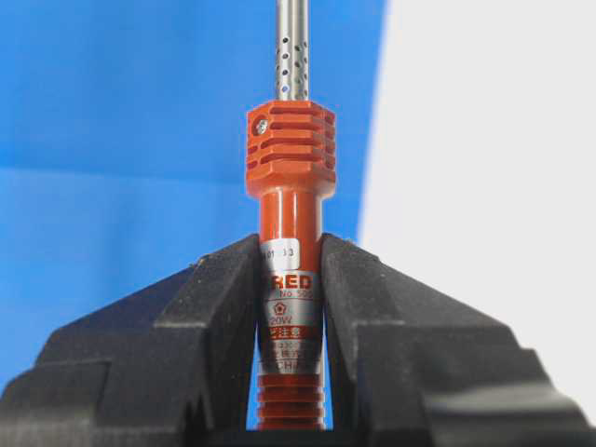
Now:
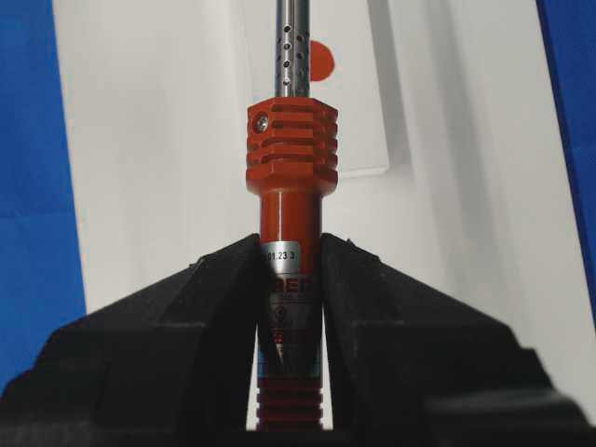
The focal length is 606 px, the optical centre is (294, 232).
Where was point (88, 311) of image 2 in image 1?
hidden
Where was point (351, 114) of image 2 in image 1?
out of view
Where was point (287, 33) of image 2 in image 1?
moved
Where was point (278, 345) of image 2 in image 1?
moved
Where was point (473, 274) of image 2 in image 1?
out of view
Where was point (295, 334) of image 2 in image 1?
moved
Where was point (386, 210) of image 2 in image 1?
out of view
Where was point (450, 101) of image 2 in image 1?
out of view
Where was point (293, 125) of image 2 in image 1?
moved
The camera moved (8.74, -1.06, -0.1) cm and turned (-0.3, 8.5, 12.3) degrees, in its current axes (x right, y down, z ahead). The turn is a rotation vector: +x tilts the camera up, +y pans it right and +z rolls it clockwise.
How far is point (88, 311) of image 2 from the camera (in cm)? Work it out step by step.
In image 1: hidden, so can't triangulate
Depth by eye ~ 26.5 cm
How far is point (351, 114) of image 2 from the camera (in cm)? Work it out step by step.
In image 1: out of view, so can't triangulate
Depth by eye ~ 26.4 cm
